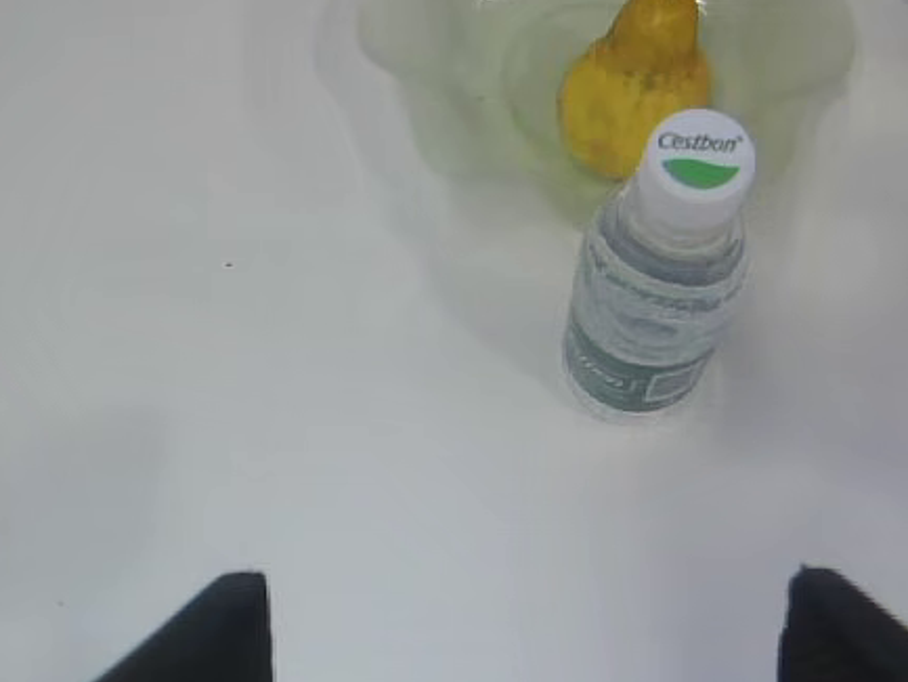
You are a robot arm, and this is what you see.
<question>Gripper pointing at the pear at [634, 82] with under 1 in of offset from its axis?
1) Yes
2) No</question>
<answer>2</answer>
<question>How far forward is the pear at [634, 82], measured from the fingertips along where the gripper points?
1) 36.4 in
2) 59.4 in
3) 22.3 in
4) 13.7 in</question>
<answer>4</answer>
